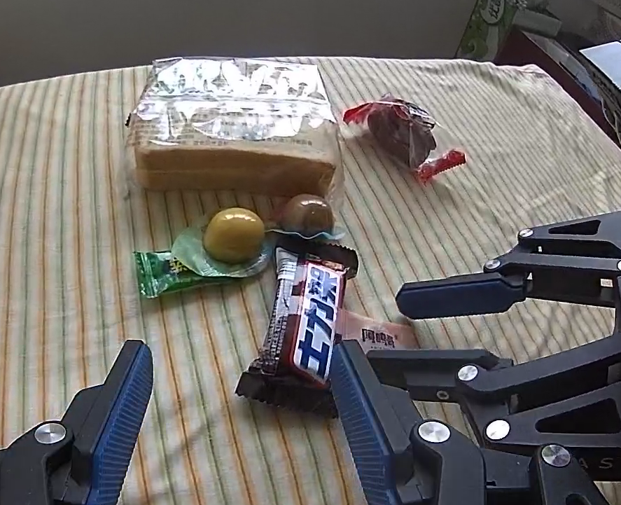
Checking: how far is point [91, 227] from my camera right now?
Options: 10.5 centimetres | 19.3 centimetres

19.3 centimetres

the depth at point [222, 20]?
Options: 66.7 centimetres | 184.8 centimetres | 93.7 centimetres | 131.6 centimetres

66.7 centimetres

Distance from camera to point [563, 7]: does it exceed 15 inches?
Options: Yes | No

Yes

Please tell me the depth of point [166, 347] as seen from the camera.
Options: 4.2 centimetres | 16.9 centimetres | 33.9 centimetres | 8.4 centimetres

16.9 centimetres

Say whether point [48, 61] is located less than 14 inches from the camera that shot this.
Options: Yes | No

No

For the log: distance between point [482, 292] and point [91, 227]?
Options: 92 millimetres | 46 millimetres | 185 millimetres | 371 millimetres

185 millimetres

